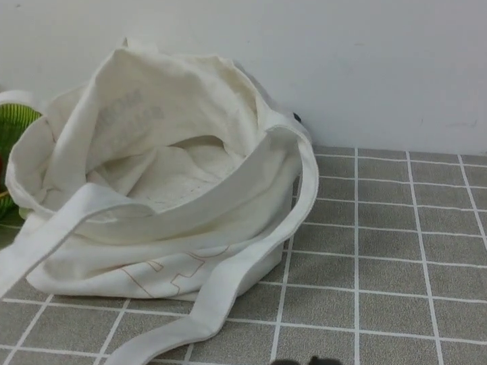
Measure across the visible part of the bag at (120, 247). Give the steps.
Actual span ≈ 17.1 cm
Edges: (11, 151), (217, 332)
Span in the image = √((217 − 11)² + (332 − 151)²) = 274 px
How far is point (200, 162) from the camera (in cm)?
50.6
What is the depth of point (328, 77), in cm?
54.9
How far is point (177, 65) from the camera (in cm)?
47.1
